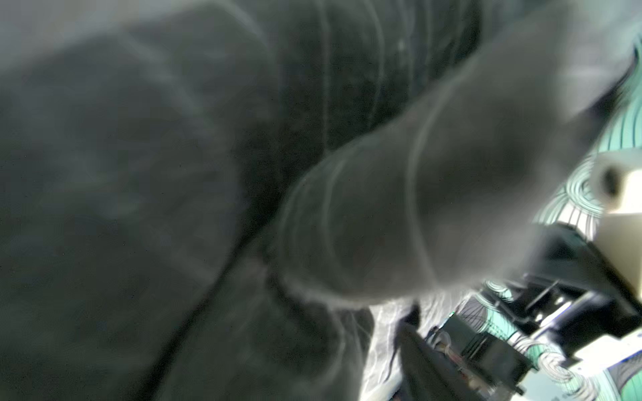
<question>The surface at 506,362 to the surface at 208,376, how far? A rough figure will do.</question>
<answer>About 54 cm, straight-line.</answer>
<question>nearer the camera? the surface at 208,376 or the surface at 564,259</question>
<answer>the surface at 208,376</answer>
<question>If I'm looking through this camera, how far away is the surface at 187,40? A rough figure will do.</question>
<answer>4 cm.</answer>
